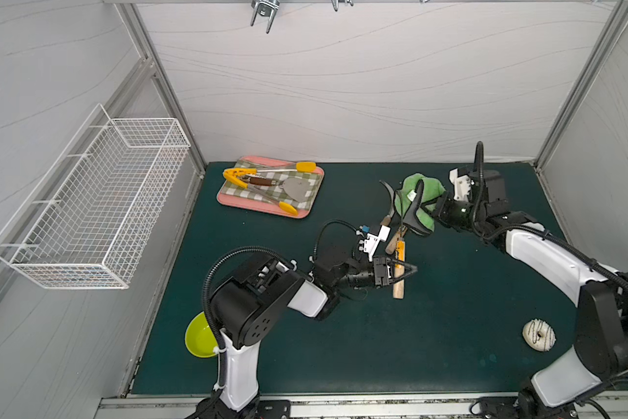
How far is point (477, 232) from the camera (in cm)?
70.2
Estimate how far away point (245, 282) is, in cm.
53.5
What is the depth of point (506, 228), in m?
0.628
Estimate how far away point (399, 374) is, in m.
0.812
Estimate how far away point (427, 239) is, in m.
0.898
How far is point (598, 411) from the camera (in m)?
0.717
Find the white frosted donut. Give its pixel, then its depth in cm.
(537, 333), 84.6 cm
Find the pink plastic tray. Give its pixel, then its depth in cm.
(275, 206), 110.7 cm
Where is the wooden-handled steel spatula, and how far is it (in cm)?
(294, 188), 115.0 cm
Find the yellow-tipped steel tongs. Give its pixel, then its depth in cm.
(235, 174), 116.2 cm
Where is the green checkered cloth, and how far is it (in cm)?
(272, 184), 115.0 cm
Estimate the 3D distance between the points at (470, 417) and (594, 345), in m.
0.407
